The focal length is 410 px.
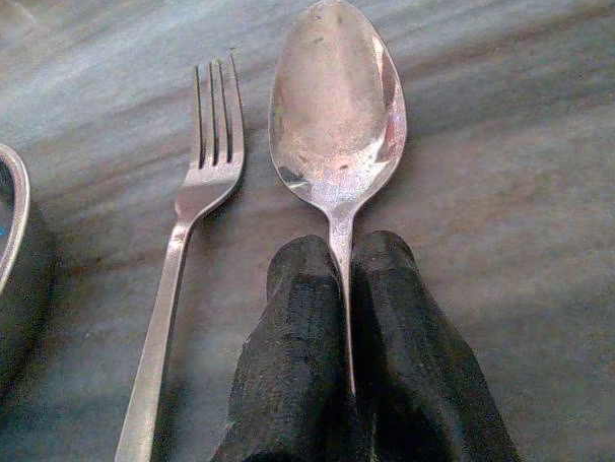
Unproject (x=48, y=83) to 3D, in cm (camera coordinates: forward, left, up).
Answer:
(22.9, 14.5, 8.2)

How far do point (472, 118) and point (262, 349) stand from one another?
0.087 metres

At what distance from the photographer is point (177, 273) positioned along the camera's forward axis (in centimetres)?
11.4

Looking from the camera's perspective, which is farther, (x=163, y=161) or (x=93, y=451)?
(x=163, y=161)

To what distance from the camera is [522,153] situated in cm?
10.3

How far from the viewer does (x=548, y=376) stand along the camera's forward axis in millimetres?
78

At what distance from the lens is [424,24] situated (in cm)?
13.7

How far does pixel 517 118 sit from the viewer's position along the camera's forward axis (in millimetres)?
108

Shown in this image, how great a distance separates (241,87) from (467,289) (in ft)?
0.361

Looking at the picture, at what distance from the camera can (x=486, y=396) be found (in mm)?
65

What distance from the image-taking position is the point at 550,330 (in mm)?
82

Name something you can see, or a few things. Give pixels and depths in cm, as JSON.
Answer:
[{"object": "spoon", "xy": [335, 104], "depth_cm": 12.4}]

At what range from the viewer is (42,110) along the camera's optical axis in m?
0.215

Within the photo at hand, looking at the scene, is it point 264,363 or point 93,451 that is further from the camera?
point 93,451

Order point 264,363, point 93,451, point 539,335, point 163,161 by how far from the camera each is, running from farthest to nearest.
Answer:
1. point 163,161
2. point 93,451
3. point 539,335
4. point 264,363

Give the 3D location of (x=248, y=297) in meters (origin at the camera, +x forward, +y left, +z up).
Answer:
(0.110, 0.016, -0.018)

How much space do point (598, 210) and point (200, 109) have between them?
0.130 metres
